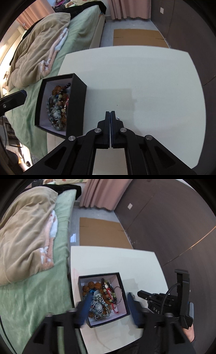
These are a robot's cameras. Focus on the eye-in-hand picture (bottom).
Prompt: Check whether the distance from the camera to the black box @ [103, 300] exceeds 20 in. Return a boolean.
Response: false

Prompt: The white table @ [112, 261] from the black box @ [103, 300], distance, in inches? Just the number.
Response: 5.8

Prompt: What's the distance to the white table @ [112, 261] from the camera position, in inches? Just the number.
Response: 11.8

